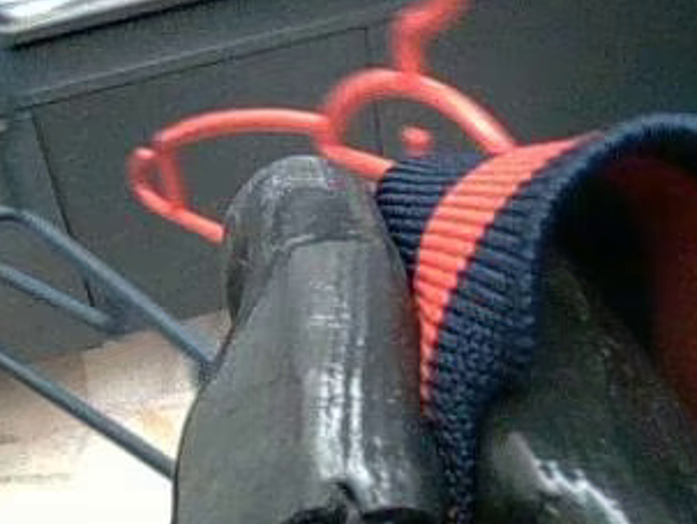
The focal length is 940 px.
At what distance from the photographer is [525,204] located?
6.4cm

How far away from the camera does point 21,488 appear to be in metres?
1.178

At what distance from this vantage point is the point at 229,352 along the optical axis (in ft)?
0.219

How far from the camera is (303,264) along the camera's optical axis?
6.8 centimetres

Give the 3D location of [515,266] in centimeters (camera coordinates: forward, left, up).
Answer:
(6.1, -1.1, 0.0)

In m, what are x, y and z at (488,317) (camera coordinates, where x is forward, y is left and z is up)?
(0.061, -0.009, -0.003)

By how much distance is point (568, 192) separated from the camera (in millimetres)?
64

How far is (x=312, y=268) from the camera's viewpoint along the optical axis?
2.65 inches

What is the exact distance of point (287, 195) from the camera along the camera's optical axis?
3.11 inches

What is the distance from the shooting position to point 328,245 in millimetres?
70

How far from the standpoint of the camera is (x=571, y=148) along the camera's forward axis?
0.222 ft
